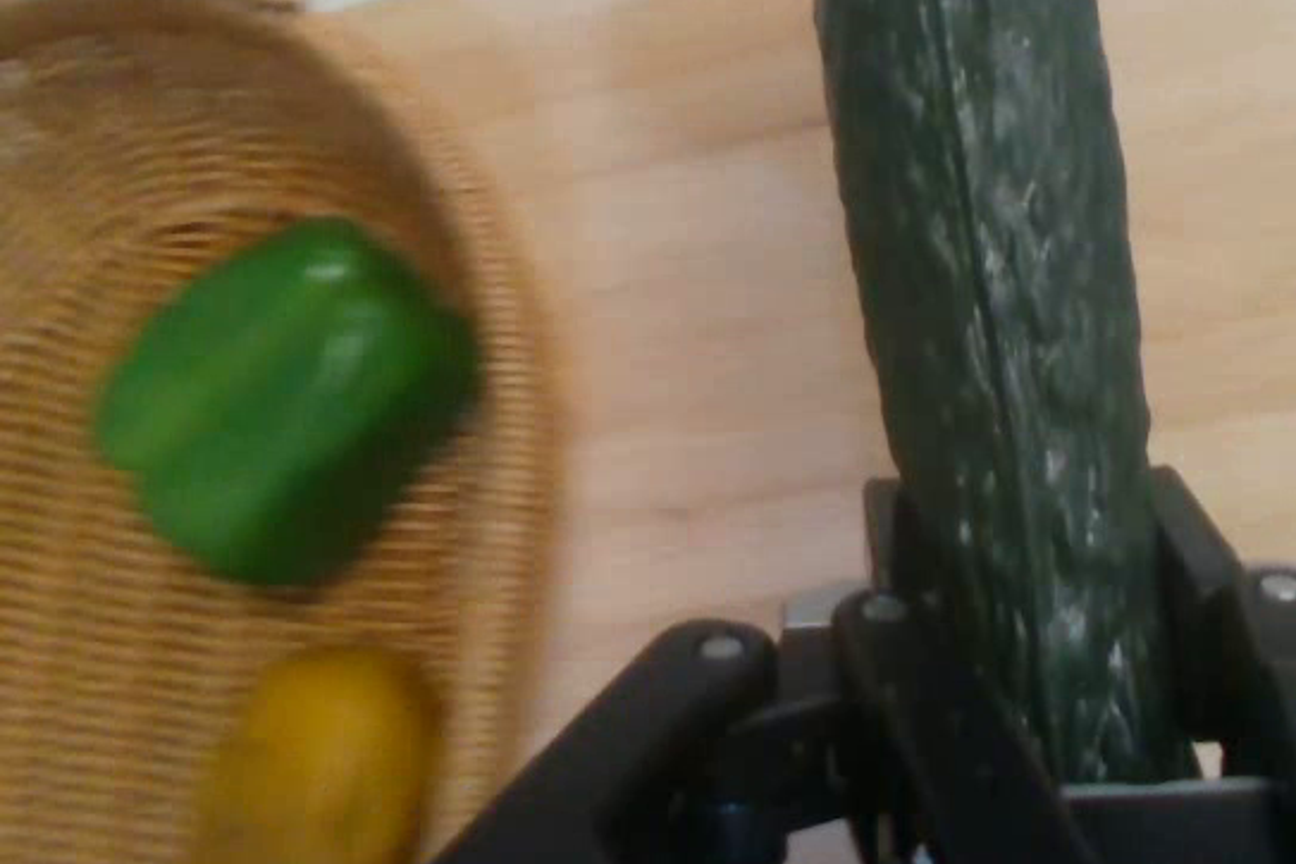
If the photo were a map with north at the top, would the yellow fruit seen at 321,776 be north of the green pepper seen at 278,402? No
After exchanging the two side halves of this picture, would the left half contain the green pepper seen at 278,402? No
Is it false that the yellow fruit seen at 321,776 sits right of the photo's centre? Yes
